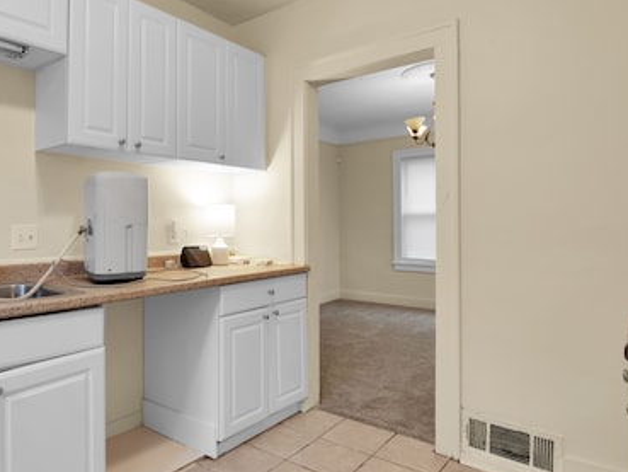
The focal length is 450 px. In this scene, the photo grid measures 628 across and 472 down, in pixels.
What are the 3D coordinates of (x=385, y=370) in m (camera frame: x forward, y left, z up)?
(3.64, -0.52, -1.05)

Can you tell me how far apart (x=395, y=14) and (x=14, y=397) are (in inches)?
97.8

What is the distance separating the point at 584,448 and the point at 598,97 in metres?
1.44

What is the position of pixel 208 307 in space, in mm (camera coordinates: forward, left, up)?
(2151, 525, -351)

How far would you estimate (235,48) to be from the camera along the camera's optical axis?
265 cm

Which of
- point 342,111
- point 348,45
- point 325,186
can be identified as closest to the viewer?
point 348,45

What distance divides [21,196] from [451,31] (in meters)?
2.17

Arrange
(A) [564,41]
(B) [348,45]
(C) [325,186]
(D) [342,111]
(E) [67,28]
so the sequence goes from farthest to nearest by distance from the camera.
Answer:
(C) [325,186] > (D) [342,111] > (B) [348,45] > (A) [564,41] > (E) [67,28]

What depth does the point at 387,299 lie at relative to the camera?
6.59 meters

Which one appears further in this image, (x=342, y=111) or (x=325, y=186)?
(x=325, y=186)

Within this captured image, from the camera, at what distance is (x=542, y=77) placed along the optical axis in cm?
218

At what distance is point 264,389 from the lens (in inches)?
93.9

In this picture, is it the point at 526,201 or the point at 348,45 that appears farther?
the point at 348,45

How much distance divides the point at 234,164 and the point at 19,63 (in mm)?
1182

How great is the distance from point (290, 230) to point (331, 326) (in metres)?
2.60

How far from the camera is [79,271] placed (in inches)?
82.0

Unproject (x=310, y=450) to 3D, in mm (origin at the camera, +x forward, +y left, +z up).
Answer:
(2290, 32, -1091)

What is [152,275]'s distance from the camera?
6.99ft

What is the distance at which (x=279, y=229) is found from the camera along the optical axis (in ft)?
9.42

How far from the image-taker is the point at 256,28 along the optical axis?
3.01 metres

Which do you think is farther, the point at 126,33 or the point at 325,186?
the point at 325,186

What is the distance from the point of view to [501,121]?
2255mm

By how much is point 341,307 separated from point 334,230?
120 centimetres
